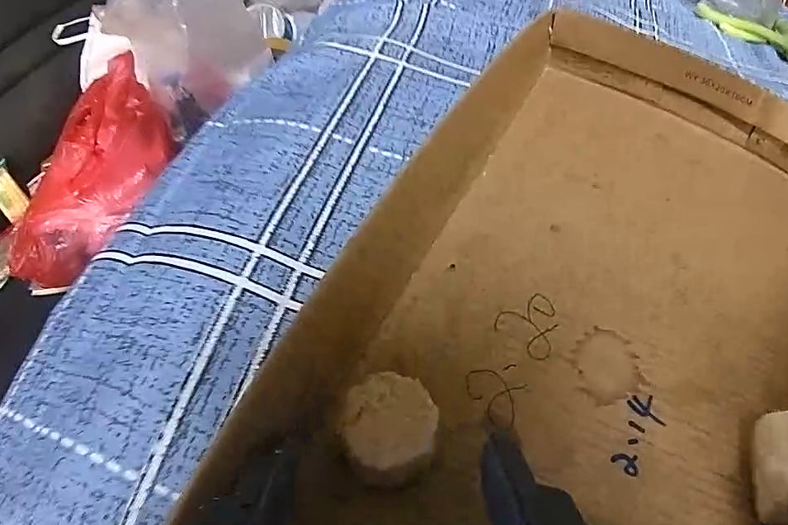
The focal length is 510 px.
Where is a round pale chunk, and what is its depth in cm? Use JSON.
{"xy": [390, 431], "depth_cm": 12.7}
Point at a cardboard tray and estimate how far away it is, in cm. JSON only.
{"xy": [639, 186], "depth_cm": 20.3}
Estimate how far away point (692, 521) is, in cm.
12.4
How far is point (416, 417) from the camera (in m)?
0.129
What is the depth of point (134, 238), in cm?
17.8
